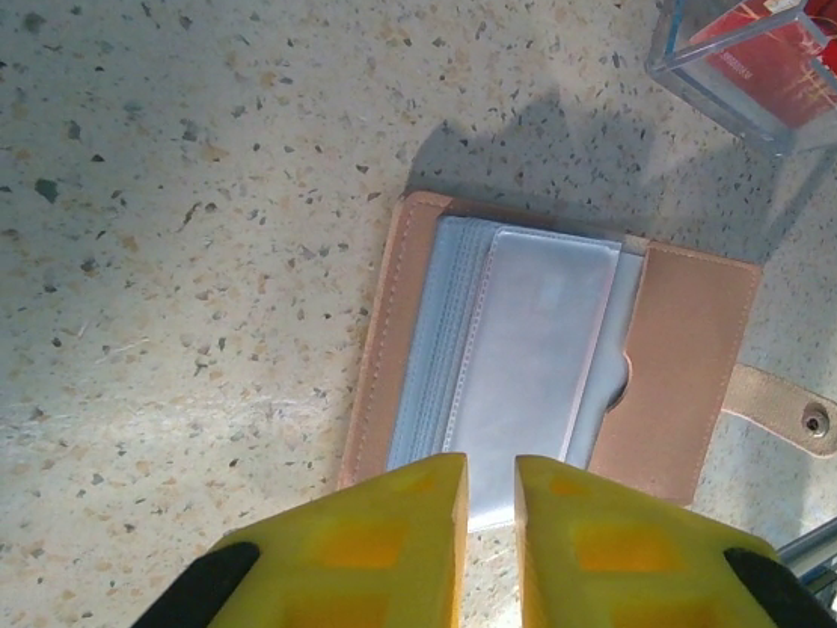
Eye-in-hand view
Q: Does the extended centerline of the gripper come within 5 cm of the card holder @ column 543, row 361? Format: JSON
A: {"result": true}
Q: How far is the card holder @ column 543, row 361 in front of your fingers, counting only the direction they point? Measure in cm. Format: JSON
A: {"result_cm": 8.1}
